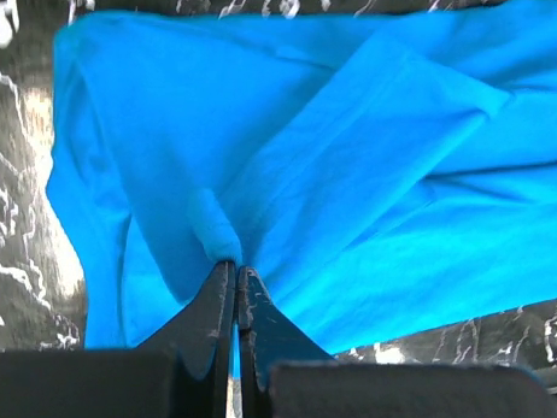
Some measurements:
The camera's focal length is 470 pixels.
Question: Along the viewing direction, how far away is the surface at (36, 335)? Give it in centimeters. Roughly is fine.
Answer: Measured from the camera, the surface at (36, 335) is 28 cm away.

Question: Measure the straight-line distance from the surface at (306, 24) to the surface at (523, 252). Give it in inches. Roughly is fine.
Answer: The segment joining the surface at (306, 24) and the surface at (523, 252) has a length of 9 in.

